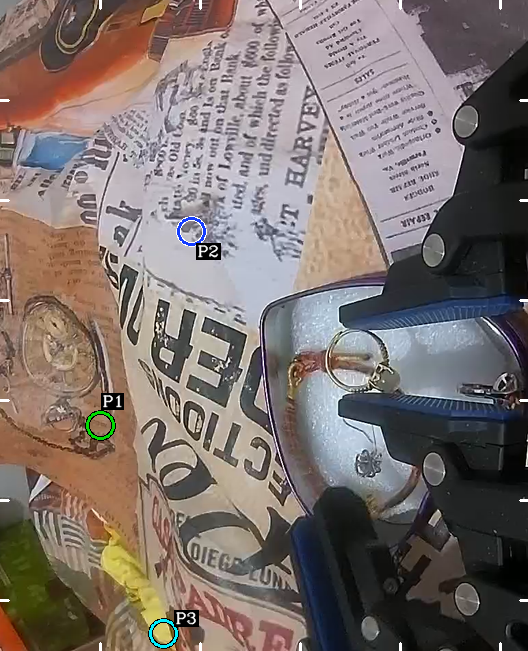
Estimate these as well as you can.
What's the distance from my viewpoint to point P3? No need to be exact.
About 475 mm.
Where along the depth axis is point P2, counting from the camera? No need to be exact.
About 220 mm.
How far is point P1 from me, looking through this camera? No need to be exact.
About 465 mm.
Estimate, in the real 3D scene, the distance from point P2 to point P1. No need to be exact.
About 335 mm.
